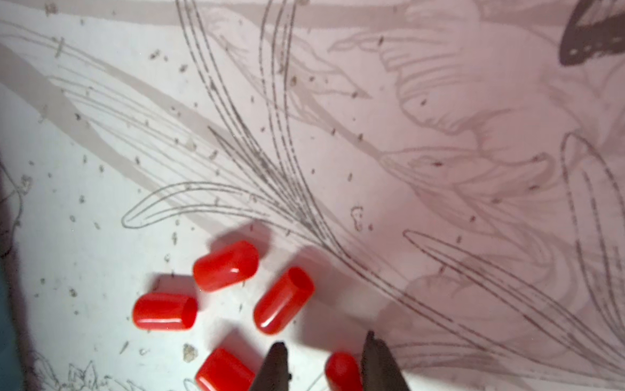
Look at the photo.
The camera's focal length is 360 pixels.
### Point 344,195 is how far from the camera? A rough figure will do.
4 in

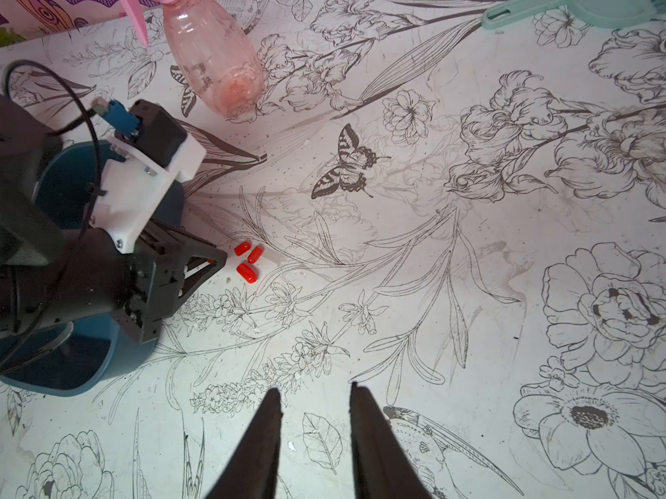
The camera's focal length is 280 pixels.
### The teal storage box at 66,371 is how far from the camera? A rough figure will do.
11 in

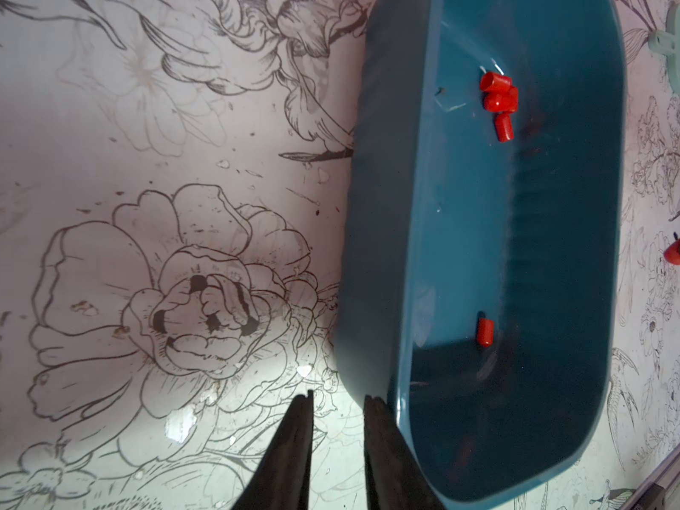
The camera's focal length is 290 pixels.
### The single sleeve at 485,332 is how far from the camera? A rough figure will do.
8 in

